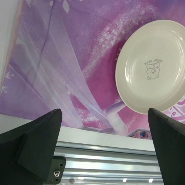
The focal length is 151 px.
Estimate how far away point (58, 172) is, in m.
0.344
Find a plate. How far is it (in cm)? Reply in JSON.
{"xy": [156, 71], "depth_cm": 33.7}
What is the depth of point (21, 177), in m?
0.080
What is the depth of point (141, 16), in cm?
29.4
